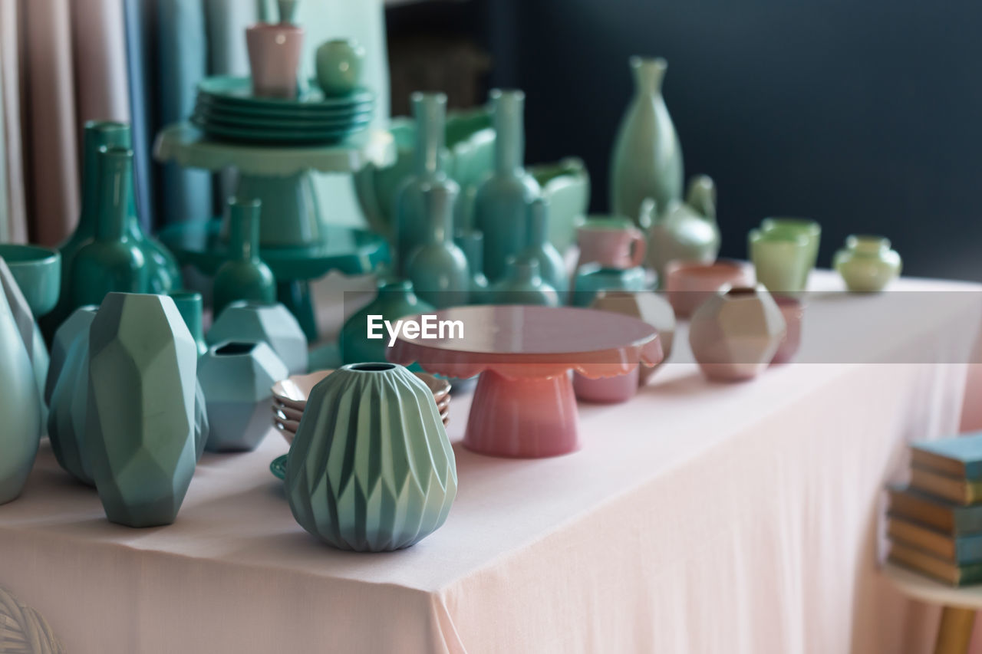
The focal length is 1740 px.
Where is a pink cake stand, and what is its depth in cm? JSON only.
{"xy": [530, 368], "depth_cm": 145.1}
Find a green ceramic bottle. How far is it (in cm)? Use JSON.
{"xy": [505, 186], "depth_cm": 197.3}
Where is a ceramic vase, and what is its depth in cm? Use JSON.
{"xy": [141, 409], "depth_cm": 127.1}
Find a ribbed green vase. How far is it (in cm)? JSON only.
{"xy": [370, 460], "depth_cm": 123.7}
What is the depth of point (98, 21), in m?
1.928
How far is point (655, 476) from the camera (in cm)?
145.0
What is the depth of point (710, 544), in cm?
154.1
